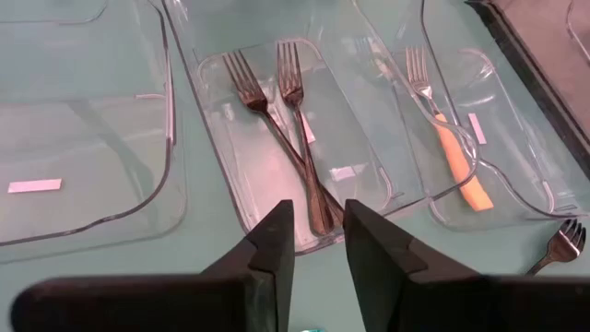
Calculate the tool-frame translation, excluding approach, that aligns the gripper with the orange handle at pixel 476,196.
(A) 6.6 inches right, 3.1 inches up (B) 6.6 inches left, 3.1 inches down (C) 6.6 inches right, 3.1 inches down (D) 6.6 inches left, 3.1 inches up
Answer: C
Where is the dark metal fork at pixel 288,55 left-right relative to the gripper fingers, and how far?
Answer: 0.8 inches left.
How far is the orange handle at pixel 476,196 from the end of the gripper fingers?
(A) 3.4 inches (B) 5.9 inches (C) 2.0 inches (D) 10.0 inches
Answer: D
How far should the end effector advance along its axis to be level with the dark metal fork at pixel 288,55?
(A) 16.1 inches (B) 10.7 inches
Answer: B
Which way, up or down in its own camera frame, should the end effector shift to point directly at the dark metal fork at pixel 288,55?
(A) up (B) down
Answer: A
